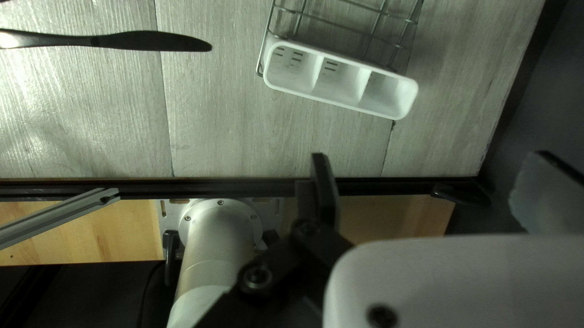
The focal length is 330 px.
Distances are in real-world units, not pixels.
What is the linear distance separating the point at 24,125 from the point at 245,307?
17.79 inches

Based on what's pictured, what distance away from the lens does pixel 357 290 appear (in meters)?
0.073

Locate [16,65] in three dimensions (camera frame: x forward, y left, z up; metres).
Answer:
(0.372, 0.308, 0.110)

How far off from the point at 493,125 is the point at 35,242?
0.704 meters

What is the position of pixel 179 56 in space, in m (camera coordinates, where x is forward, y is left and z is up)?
(0.388, 0.128, 0.125)

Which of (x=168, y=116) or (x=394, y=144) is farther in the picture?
(x=394, y=144)

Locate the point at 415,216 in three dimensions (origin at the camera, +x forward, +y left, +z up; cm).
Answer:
(55.7, -21.5, -9.3)

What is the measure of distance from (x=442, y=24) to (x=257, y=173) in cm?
30.9

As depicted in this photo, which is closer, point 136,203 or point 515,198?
point 515,198

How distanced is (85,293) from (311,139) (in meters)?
0.705

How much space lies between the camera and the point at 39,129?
410 millimetres

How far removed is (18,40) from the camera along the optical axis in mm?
359

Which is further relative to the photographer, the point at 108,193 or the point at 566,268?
the point at 108,193

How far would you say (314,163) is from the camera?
0.137 meters

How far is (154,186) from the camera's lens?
45.6cm

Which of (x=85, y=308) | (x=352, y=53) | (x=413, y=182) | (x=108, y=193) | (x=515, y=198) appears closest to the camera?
(x=515, y=198)

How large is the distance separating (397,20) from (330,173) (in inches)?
13.08

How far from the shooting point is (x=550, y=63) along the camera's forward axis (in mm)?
445

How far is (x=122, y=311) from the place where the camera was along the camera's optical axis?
2.460 feet

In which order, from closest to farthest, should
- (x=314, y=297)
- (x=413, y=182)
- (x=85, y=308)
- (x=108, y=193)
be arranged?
(x=314, y=297)
(x=108, y=193)
(x=413, y=182)
(x=85, y=308)

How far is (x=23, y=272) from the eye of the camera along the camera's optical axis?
798 millimetres

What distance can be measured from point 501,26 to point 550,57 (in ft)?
0.304

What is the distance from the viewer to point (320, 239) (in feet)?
0.341
